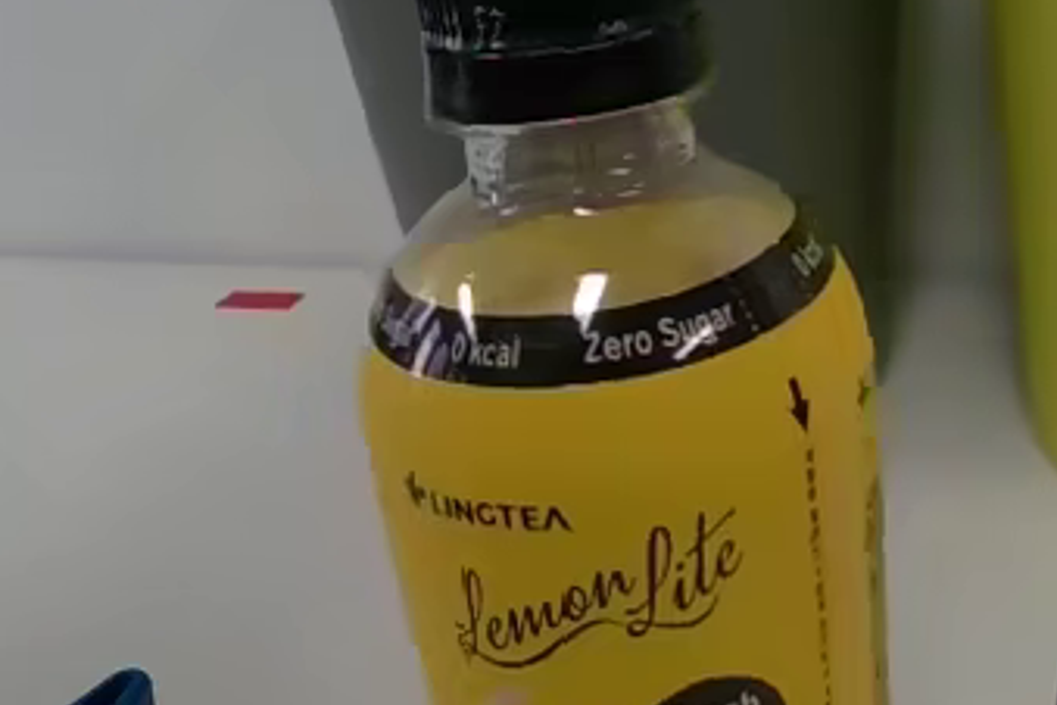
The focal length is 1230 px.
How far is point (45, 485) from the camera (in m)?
0.47
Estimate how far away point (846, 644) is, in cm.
14.4
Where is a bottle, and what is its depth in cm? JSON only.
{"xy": [628, 466], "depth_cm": 12.2}
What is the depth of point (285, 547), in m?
0.41
